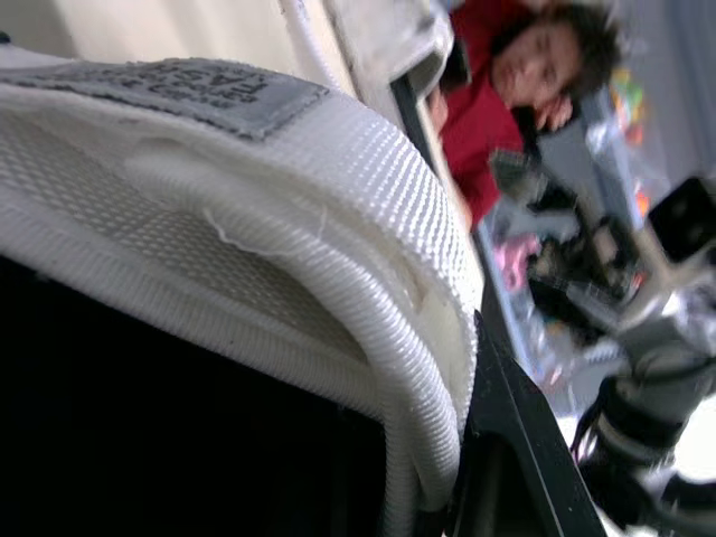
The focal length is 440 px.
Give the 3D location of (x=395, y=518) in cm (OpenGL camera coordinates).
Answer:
(0.4, -3.2, -5.6)

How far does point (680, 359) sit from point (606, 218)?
11.6 cm

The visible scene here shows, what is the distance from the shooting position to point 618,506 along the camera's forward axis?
1.044ft

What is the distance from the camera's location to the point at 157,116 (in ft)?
0.17

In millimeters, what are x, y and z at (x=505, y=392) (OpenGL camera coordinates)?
(21, -18, -65)

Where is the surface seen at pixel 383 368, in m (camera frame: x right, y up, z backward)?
(0.003, -0.012, -0.053)

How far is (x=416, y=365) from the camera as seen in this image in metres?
0.05

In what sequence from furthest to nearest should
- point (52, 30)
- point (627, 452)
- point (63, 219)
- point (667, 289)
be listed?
point (627, 452) → point (667, 289) → point (52, 30) → point (63, 219)

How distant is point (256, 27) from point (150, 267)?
22.7 centimetres

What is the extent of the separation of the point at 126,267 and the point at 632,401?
1.159 ft

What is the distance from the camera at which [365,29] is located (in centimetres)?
30.8

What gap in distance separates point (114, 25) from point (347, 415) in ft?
0.50

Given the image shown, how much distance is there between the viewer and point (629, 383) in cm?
30.8

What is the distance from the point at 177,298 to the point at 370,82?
294 millimetres

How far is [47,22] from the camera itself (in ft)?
0.39

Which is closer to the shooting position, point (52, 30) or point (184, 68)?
point (184, 68)

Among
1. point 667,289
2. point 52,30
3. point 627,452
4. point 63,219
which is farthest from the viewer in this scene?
point 627,452

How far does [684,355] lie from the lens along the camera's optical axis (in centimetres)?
27.6

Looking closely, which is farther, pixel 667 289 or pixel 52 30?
pixel 667 289

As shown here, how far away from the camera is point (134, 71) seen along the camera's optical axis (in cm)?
6.4

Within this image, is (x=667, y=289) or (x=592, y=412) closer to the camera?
(x=667, y=289)

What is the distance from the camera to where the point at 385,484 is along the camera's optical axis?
0.06 metres

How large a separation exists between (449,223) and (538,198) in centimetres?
19.9
